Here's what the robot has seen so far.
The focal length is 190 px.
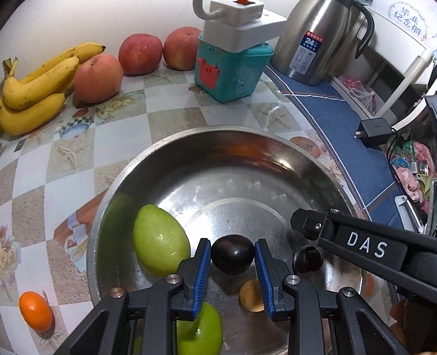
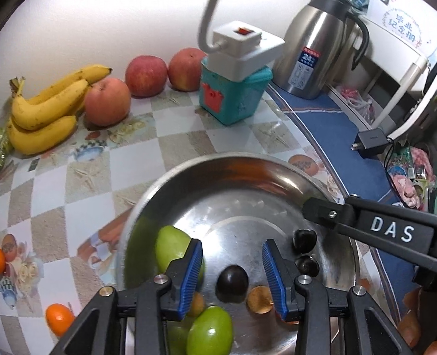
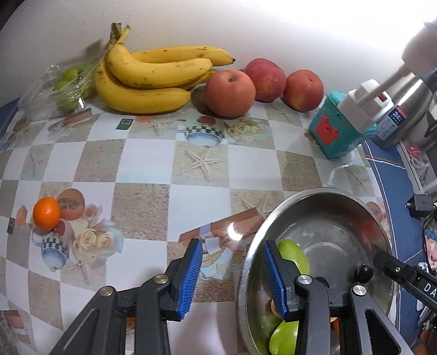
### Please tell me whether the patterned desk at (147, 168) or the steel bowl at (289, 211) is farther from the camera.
the patterned desk

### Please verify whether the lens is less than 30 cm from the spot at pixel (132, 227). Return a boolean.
true

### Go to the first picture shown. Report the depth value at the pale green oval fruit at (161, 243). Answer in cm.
11.2 cm

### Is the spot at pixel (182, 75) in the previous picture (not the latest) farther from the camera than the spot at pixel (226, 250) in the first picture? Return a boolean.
true

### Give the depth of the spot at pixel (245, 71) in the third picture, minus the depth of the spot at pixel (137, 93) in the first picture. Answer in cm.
5.3 cm

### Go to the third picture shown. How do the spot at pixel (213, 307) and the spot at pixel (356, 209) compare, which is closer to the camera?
the spot at pixel (213, 307)

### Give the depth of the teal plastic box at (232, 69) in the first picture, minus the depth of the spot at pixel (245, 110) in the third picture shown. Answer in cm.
-6.0 cm

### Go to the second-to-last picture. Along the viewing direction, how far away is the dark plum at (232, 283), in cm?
13.9 cm

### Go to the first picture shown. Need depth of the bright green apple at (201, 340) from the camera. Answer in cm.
8.4 cm

